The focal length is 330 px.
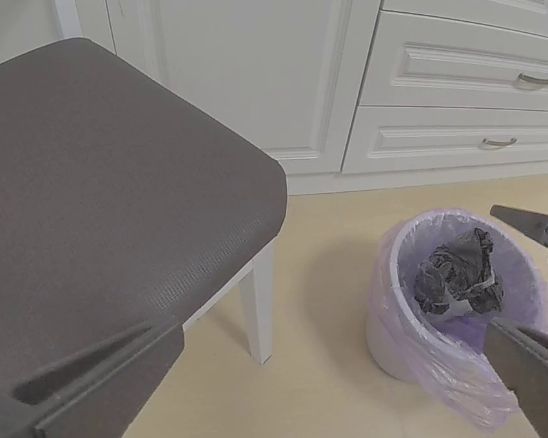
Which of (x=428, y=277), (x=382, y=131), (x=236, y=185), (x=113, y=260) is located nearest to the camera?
(x=113, y=260)

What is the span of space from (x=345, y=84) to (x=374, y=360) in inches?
19.13

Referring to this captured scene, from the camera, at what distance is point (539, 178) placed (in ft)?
2.73

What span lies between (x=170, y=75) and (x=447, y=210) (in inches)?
18.64

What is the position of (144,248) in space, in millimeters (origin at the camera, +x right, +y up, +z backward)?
(-71, -18, -184)

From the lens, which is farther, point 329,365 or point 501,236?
point 329,365

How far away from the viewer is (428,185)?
797 mm

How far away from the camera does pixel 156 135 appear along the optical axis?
238 millimetres

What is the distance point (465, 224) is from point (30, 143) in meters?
0.53

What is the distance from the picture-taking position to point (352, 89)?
53.9 cm

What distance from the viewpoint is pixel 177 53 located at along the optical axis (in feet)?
1.51

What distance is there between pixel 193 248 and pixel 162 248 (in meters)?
0.02

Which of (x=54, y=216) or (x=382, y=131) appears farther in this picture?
(x=382, y=131)

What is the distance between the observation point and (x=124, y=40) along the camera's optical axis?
433mm

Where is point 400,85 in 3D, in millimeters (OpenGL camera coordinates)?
(223, 237, -535)

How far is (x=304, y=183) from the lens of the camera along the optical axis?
2.421ft

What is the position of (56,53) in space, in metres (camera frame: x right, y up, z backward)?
(-0.250, 0.171, -0.315)

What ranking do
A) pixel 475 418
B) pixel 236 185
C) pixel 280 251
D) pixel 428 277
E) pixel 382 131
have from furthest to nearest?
1. pixel 280 251
2. pixel 382 131
3. pixel 428 277
4. pixel 475 418
5. pixel 236 185

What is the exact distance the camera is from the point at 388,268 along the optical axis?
40.7cm

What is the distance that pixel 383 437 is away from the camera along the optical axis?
0.48 meters

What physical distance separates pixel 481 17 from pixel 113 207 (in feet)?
1.95

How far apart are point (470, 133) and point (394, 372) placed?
529mm

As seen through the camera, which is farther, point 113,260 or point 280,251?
point 280,251
